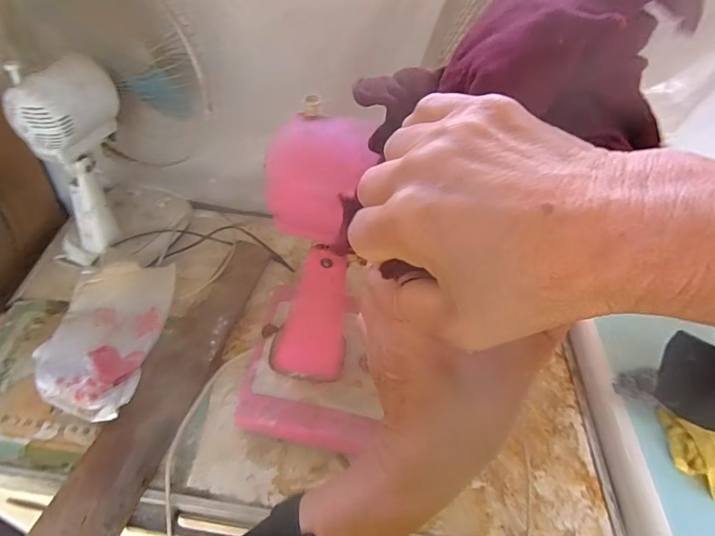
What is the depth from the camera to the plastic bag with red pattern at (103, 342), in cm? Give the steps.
Edges: (133, 263), (65, 413)
Actual size across the view ≈ 25.2 cm
Apparent size = sqrt((133 - 65)^2 + (413 - 263)^2) = 165 px
Focal length ≈ 460 px
Depth = focal length * actual size / apparent size = 460 * 25.2 / 165 = 70.3 cm
